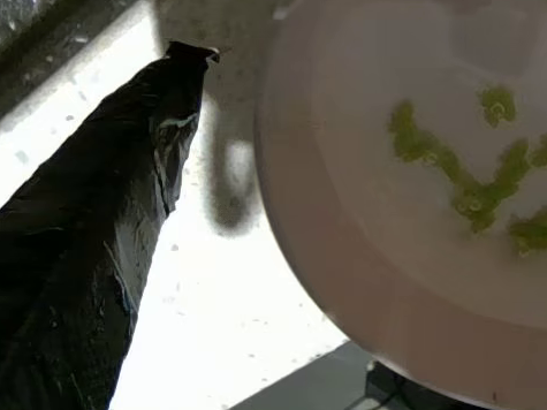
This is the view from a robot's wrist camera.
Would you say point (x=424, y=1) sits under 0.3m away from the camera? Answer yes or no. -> yes
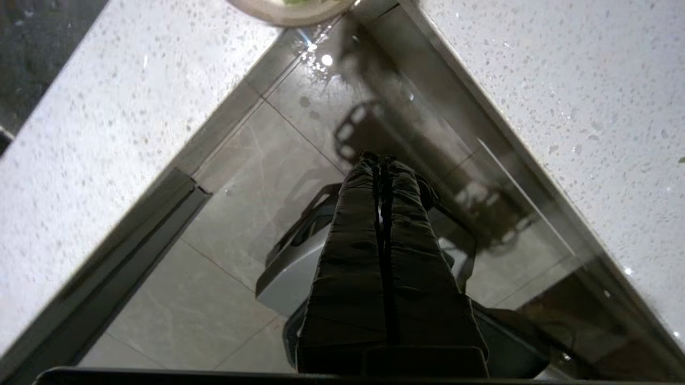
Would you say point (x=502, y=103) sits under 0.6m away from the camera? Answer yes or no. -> yes
